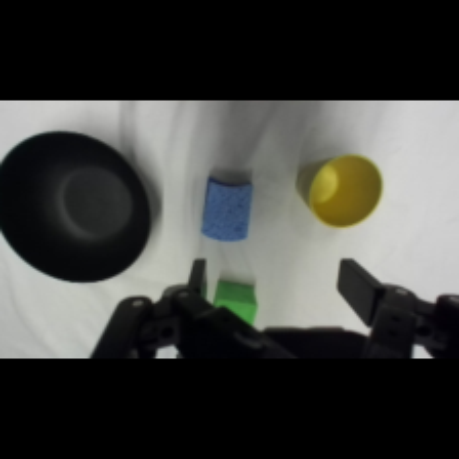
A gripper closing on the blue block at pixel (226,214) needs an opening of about 5.5 centimeters.
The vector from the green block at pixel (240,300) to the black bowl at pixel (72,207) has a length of 25.9 centimeters.
